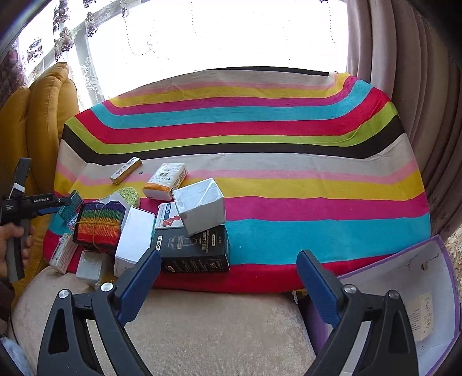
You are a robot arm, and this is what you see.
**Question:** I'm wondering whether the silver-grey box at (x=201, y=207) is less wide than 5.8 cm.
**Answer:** Yes

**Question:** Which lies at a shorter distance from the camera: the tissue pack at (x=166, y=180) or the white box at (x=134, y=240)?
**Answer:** The white box

